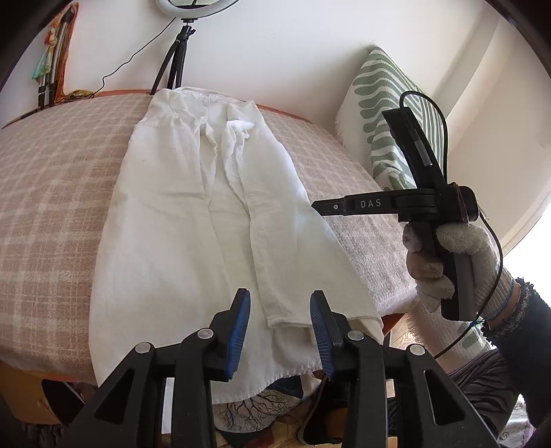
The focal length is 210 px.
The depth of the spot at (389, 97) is 49cm.
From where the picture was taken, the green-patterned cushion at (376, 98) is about 51cm away.
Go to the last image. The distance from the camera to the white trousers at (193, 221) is 18cm.
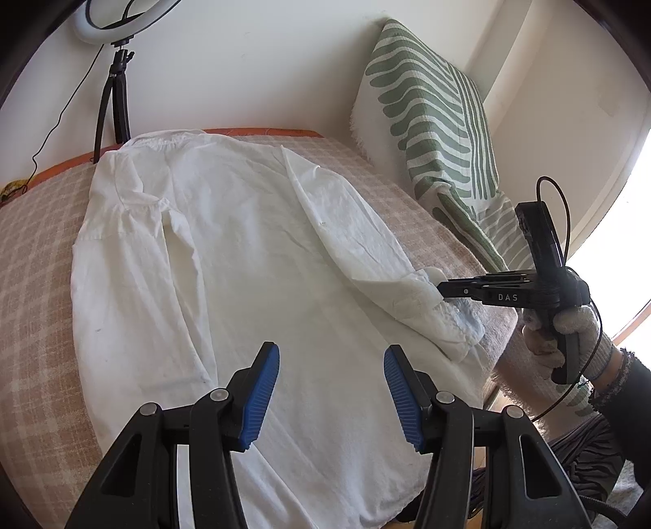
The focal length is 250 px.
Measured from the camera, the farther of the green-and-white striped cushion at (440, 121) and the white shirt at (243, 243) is the green-and-white striped cushion.
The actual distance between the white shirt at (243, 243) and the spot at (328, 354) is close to 13cm.
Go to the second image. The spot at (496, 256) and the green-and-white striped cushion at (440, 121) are 35cm apart.
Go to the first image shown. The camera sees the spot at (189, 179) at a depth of 21cm.
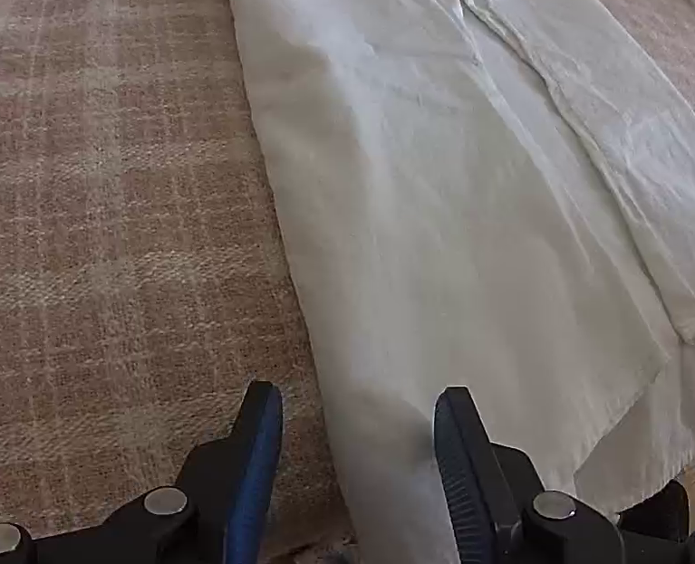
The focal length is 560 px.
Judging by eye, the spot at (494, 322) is 16cm from the camera.
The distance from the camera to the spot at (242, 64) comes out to 20cm.
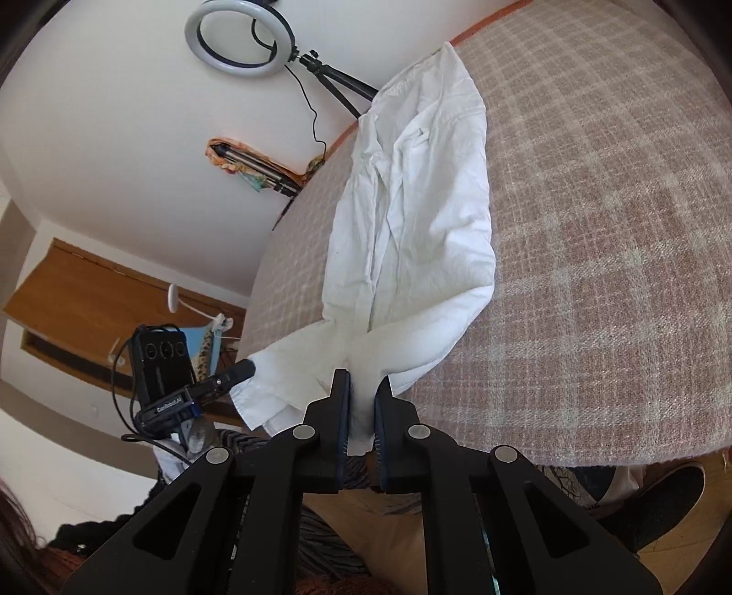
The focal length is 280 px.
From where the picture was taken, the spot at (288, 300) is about 51cm away.
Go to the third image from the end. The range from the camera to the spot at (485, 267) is 41cm.
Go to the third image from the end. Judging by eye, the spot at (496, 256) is 40cm from the camera.
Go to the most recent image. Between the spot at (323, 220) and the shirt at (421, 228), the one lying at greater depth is the spot at (323, 220).
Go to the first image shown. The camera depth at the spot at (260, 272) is 18cm.
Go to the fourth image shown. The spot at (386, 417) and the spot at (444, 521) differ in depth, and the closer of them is the spot at (444, 521).
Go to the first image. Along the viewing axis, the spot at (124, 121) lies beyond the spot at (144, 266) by 12cm.
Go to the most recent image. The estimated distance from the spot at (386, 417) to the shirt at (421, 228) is 19cm.
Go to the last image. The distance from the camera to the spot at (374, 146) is 36cm.
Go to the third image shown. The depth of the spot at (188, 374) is 13cm.
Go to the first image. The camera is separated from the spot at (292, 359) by 15cm.
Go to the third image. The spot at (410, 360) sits 15cm from the camera.
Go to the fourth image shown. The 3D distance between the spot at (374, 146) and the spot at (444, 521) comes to 42cm.
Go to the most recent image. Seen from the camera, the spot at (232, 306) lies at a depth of 202cm.
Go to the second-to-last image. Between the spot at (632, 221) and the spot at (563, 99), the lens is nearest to the spot at (632, 221).
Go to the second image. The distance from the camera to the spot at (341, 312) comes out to 21cm.
